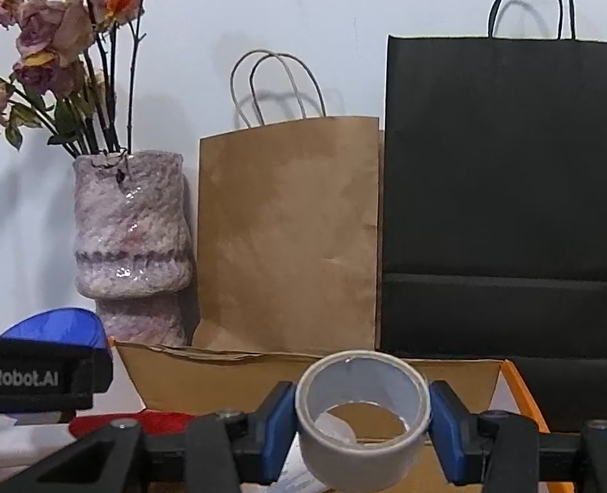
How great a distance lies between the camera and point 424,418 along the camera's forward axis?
4.81 inches

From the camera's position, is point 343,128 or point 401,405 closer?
point 401,405

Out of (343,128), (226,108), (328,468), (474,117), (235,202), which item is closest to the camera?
(328,468)

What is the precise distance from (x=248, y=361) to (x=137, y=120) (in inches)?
14.67

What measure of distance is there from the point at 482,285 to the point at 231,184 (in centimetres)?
27.0

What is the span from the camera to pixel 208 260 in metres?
0.507

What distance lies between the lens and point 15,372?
0.116 m

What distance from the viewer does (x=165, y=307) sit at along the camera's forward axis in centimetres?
49.9

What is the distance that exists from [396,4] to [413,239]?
274 millimetres

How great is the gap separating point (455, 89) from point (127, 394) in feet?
1.214

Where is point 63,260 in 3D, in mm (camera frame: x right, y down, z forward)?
(-354, 15, 650)

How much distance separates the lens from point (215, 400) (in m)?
0.377

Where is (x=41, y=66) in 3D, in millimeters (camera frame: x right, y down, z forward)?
(-245, -167, 378)

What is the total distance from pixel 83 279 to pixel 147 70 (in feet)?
0.917

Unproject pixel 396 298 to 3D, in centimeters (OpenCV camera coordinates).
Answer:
(7.4, 4.1, 37.7)

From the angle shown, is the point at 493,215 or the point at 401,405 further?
the point at 493,215

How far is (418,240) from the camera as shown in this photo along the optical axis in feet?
1.216

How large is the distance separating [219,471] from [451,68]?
0.363m

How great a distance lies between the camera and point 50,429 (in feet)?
0.769

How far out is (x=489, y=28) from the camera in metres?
0.422

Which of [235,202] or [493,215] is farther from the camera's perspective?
[235,202]

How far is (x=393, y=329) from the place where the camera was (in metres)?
0.379

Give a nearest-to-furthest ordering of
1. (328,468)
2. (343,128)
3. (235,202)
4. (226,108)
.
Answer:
(328,468), (343,128), (235,202), (226,108)
